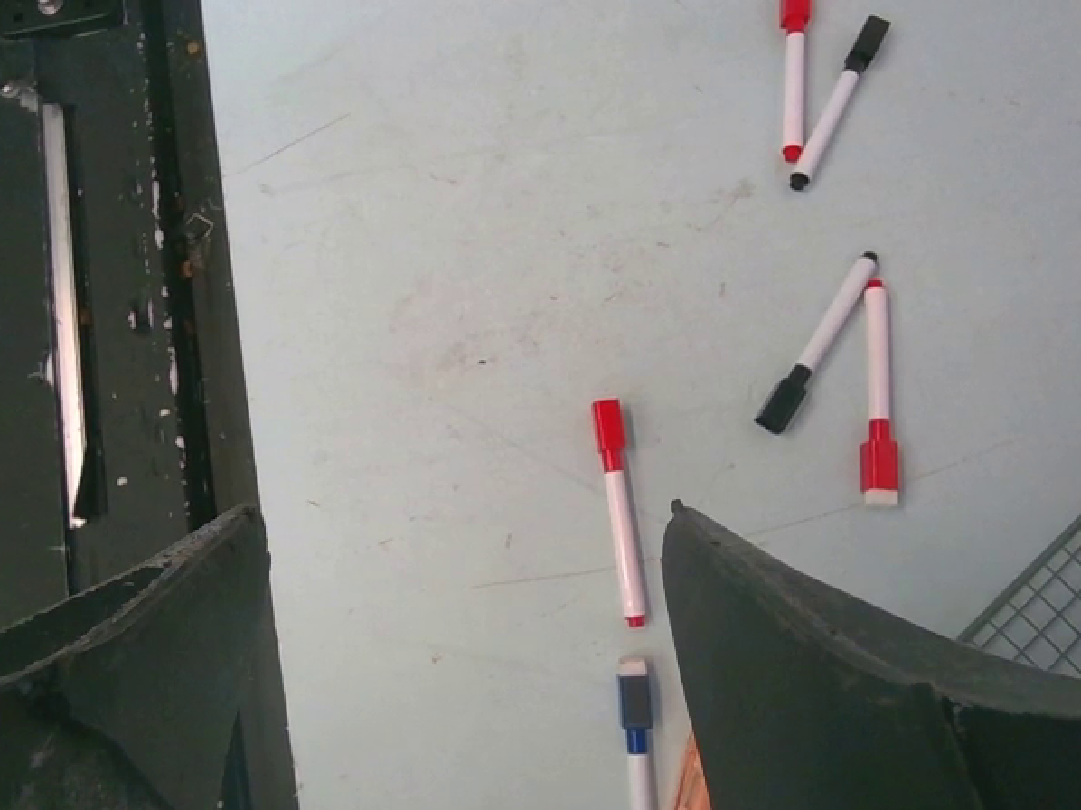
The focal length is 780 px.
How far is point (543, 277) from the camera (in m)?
0.39
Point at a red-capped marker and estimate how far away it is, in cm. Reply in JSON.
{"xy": [606, 407], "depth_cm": 36.6}
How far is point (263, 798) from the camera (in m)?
0.35
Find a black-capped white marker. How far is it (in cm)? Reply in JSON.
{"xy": [866, 46], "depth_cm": 40.2}
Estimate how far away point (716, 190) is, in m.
0.40
